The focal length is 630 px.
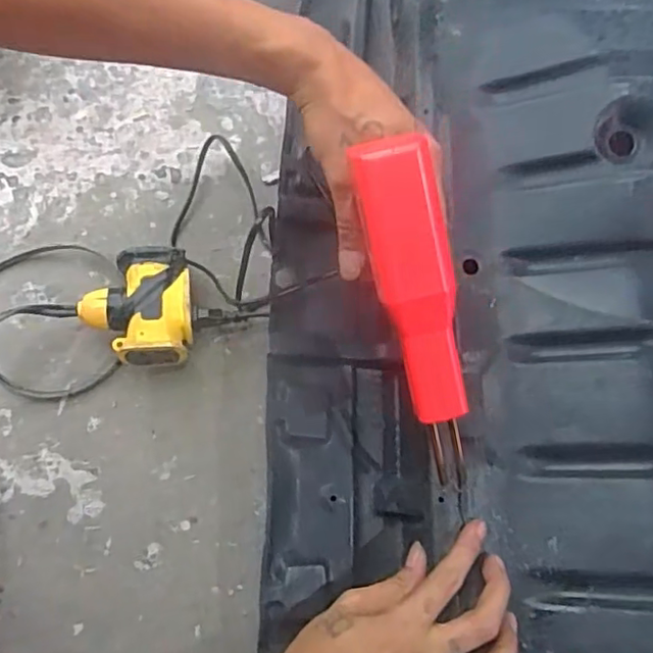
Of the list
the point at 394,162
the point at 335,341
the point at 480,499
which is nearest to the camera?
the point at 394,162

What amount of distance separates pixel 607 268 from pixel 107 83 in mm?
457

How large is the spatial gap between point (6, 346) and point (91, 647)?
9.45 inches

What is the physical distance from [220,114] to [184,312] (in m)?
0.20

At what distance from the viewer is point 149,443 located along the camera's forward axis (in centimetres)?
48.3

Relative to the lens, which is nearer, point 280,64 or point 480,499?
point 280,64

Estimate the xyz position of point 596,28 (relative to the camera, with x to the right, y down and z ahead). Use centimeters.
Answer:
(20.4, -22.5, 47.2)

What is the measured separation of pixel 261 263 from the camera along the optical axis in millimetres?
523

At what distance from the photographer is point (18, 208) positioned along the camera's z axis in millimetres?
539

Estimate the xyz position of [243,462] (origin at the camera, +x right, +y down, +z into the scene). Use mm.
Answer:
(-64, 104, 478)

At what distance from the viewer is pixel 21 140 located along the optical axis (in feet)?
1.82

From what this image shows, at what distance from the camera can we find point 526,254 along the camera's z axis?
0.47 m

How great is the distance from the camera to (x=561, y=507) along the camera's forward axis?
1.380 ft

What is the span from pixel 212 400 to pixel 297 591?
6.14 inches

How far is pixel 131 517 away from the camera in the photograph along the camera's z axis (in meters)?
0.47

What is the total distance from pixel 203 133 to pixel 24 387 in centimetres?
26.3

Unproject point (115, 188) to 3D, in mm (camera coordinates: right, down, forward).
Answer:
(-184, -120, 545)

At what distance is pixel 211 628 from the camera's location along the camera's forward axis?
1.467 ft

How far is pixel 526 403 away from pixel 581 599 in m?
0.13

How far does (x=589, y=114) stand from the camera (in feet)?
1.50

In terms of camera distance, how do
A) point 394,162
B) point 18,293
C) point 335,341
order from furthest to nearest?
point 18,293
point 335,341
point 394,162

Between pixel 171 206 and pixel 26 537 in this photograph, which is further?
pixel 171 206

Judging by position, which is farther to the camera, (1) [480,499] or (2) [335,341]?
(2) [335,341]
